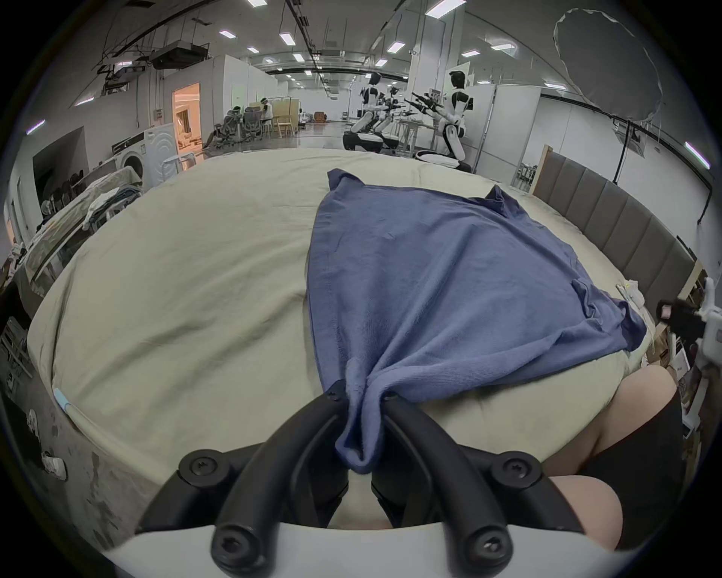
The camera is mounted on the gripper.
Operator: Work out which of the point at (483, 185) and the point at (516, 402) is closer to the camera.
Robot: The point at (516, 402)
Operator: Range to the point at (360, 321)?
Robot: Around 0.152 m
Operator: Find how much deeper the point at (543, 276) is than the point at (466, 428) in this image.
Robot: Around 0.137 m
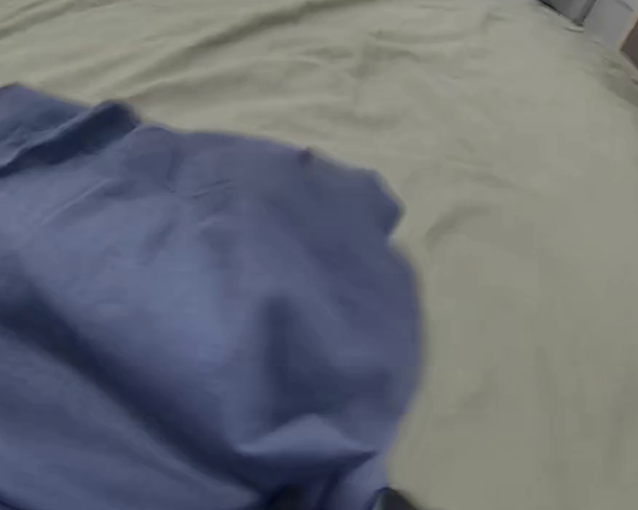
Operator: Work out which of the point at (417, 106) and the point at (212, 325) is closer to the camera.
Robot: The point at (212, 325)
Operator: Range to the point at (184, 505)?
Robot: Around 0.090 m
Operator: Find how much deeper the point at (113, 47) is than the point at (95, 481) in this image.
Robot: Around 0.152 m
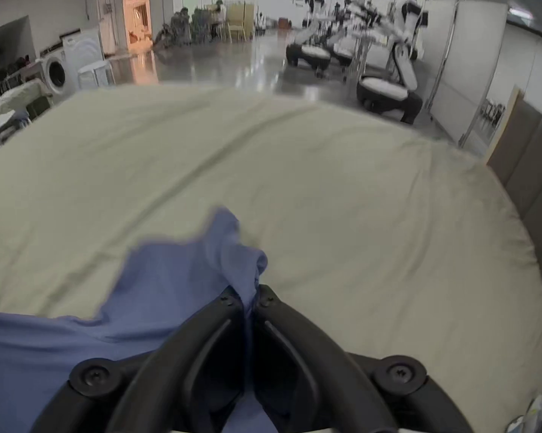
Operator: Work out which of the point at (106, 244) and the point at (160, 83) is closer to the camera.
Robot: The point at (106, 244)
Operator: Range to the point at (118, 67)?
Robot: Around 3.029 m
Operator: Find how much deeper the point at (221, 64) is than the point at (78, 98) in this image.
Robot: Around 2.332 m
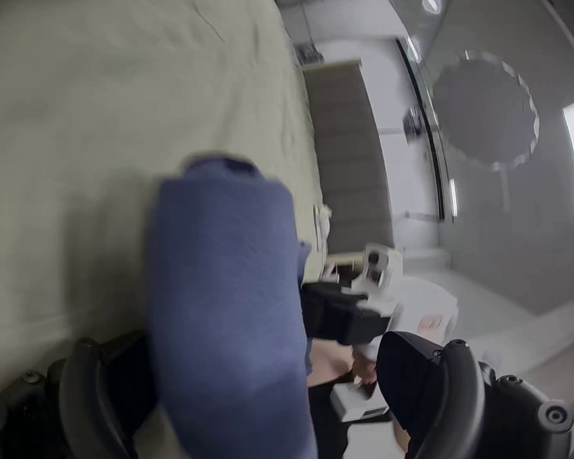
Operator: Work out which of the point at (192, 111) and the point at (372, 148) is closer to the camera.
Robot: The point at (192, 111)
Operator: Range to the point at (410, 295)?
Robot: Around 0.202 m
